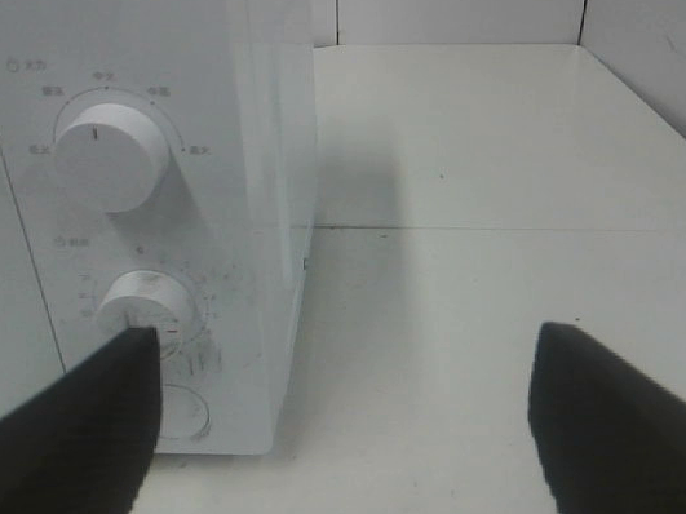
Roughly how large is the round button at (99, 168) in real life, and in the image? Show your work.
Physical span ≈ 4.0 cm
Edge pixels: (69, 194), (152, 123)
Apparent span = √((152 - 69)² + (194 - 123)²) = 109 px
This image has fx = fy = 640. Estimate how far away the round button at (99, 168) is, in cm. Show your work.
Depth = focal length × physical span / apparent span = 640 × 4.0 / 109 = 23.5 cm
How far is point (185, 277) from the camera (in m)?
0.273
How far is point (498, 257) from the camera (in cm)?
51.9
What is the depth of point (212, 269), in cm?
27.1
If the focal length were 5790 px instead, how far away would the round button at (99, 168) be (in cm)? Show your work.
Depth = focal length × physical span / apparent span = 5790 × 4.0 / 109 = 212.5 cm
